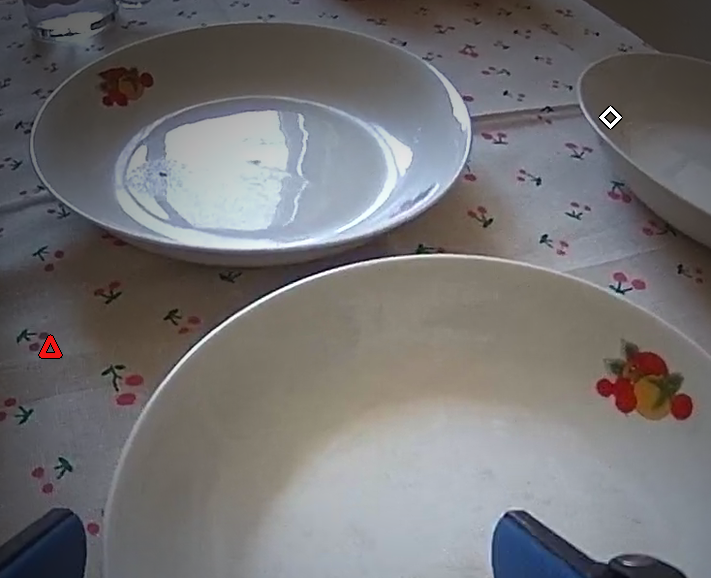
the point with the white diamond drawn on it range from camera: 346 millimeters
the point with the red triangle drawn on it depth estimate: 233 millimeters
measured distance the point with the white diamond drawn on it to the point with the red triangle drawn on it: 282 millimeters
